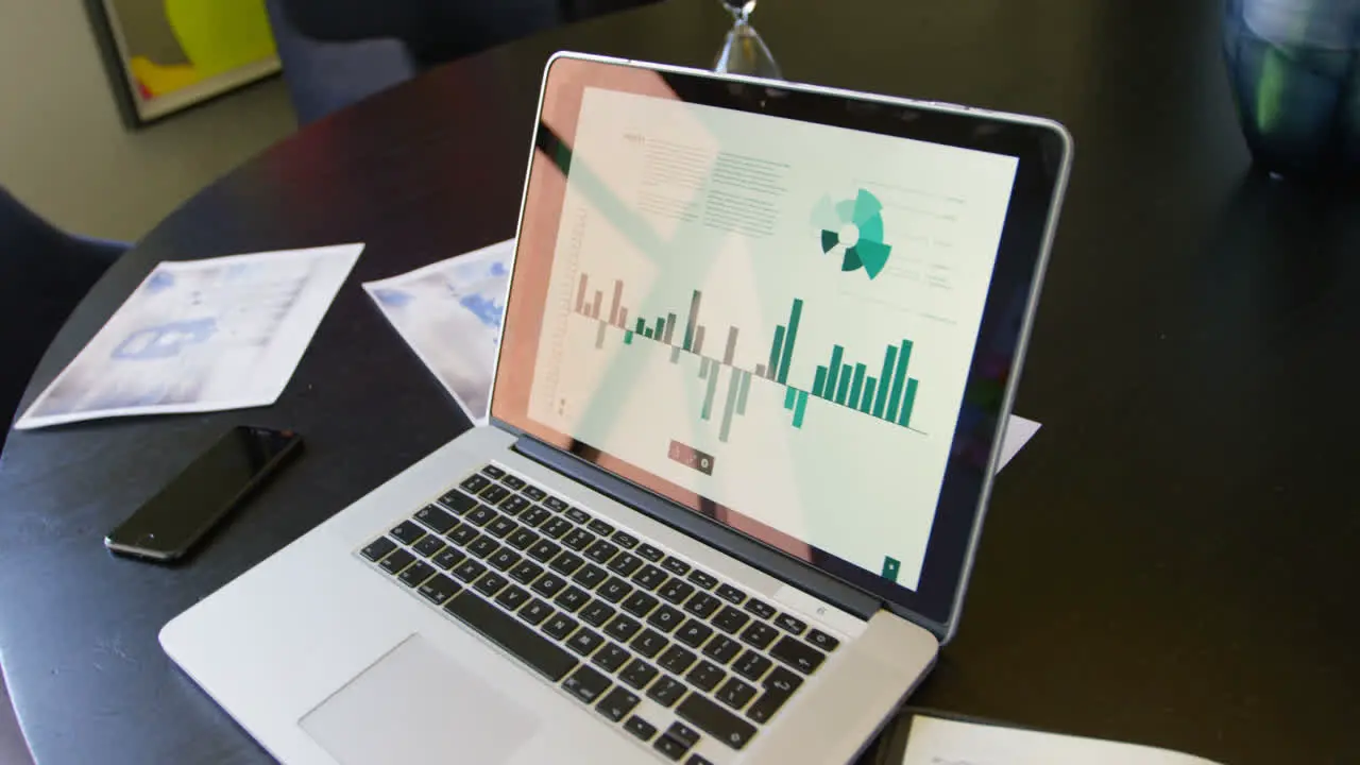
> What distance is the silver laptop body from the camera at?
Approx. 29.8 in.
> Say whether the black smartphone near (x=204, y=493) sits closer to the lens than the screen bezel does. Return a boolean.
False
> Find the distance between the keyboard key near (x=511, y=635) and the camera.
Approx. 29.6 in.
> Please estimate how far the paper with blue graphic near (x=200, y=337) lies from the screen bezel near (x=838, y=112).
Approx. 22.0 in.
